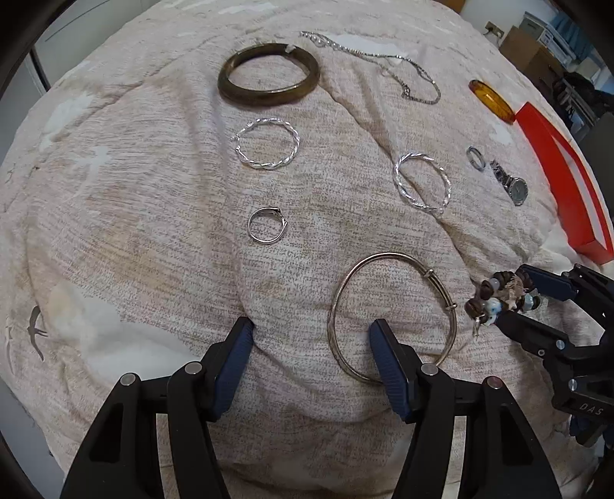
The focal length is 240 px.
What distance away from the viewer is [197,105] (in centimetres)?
12.0

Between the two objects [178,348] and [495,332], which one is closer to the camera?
[178,348]

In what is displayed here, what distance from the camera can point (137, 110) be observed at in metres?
0.11

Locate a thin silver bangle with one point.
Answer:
(390, 314)

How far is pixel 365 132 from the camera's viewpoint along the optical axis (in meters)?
0.13

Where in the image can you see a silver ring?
[266,224]

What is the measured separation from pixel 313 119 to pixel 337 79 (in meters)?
0.05

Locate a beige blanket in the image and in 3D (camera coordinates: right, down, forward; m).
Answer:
(154, 230), at (-0.079, -0.015, 0.098)

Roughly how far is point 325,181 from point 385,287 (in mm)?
61

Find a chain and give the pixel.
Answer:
(384, 61)

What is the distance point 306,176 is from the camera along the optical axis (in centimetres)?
11.7

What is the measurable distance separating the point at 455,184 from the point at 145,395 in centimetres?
18.9

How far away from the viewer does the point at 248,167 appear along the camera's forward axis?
116 millimetres

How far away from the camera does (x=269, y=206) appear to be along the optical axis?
4.38 inches

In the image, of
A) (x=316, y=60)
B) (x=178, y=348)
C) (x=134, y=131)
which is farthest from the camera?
(x=316, y=60)

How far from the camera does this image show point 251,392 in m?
0.09

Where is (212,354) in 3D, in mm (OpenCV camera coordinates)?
(-37, 34, 76)

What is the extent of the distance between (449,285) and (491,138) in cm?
16.1

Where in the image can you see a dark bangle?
[268,74]

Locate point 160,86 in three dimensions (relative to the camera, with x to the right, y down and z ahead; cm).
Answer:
(-12.1, -13.9, 11.9)

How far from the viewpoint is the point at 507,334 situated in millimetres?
107

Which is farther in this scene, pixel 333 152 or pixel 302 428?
pixel 333 152
